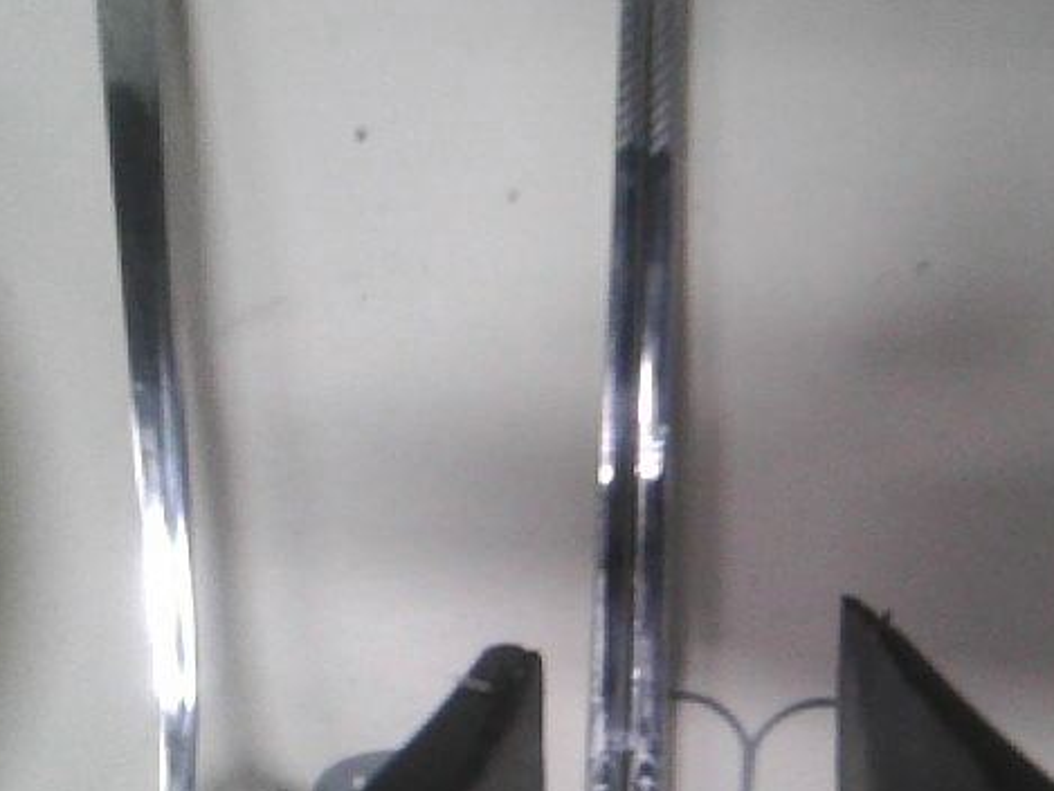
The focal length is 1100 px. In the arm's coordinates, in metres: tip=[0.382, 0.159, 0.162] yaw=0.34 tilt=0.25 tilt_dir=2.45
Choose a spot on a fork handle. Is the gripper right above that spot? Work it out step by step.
Fork handle: pixel (151, 403)
Going straight down, the gripper lands at: (741, 595)
Gap right in the image ≈ -0.083 m
Gap up in the image ≈ 0.030 m
Image right, in the arm's axes = (cos(yaw), sin(yaw)) = (cos(0.34), sin(0.34)) = (0.943, 0.333)
Image up, in the arm's axes = (-sin(yaw), cos(yaw)) = (-0.333, 0.943)
Move = gap right × image right + gap up × image up = -0.083 × (0.943, 0.333) + 0.030 × (-0.333, 0.943) = (-0.088, 0.001) m
New position = tip + move = (0.382, 0.159) + (-0.088, 0.001) = (0.294, 0.160) m
Length of the move = √((-0.088)² + 0.001²) = 0.088 m
Lined up (within 0.02 m)? 0.088 ≥ 0.02, so no
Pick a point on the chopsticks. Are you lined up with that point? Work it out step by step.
Chopsticks: pixel (641, 470)
Going straight down, the gripper lands at: (741, 595)
Gap right in the image ≈ -0.014 m
Gap up in the image ≈ 0.019 m
Image right, in the arm's axes = (cos(yaw), sin(yaw)) = (cos(0.34), sin(0.34)) = (0.943, 0.333)
Image up, in the arm's axes = (-sin(yaw), cos(yaw)) = (-0.333, 0.943)
Move = gap right × image right + gap up × image up = -0.014 × (0.943, 0.333) + 0.019 × (-0.333, 0.943) = (-0.020, 0.013) m
New position = tip + move = (0.382, 0.159) + (-0.020, 0.013) = (0.362, 0.172) m
Length of the move = √((-0.020)² + 0.013²) = 0.024 m
Lined up (within 0.02 m)? 0.024 ≥ 0.02, so no
